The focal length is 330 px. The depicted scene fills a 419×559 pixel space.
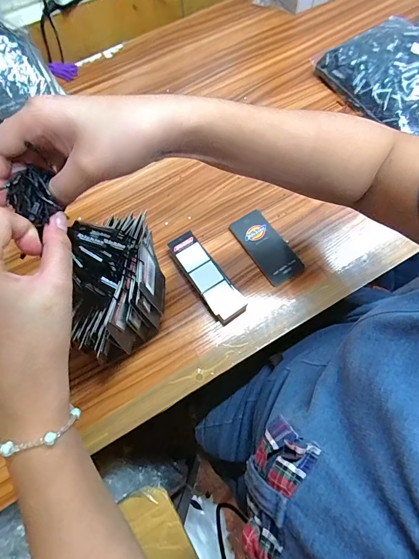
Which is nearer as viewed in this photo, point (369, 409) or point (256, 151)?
point (369, 409)

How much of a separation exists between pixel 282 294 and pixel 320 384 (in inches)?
6.61

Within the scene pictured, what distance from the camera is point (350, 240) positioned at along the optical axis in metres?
0.523

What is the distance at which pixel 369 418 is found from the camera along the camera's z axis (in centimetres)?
20.7

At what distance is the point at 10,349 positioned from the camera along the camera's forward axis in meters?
0.186

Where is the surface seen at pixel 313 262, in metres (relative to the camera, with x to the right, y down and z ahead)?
(0.141, -0.022, 0.445)

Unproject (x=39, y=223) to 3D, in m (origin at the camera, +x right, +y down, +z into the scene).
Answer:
(-0.113, -0.037, 0.217)

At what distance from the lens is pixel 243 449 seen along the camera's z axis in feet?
1.436

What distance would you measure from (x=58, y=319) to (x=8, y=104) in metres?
0.432

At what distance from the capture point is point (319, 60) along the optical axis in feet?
1.812

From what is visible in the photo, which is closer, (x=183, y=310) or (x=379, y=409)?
(x=379, y=409)

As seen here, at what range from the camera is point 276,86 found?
0.577 metres

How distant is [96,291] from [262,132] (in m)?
0.186

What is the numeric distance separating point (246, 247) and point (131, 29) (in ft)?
1.688

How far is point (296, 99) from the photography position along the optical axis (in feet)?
1.867

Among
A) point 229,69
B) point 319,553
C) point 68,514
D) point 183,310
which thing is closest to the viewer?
point 319,553

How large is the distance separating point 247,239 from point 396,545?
35.5cm

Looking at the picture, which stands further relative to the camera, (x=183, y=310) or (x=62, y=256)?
(x=183, y=310)

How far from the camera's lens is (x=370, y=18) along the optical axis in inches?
25.28

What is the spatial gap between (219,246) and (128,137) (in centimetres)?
26.5

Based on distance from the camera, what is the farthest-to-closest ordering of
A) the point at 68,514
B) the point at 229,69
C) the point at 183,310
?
the point at 229,69, the point at 183,310, the point at 68,514

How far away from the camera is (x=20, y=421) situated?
0.635 feet

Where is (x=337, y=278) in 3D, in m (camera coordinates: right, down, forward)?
(0.170, -0.002, 0.438)
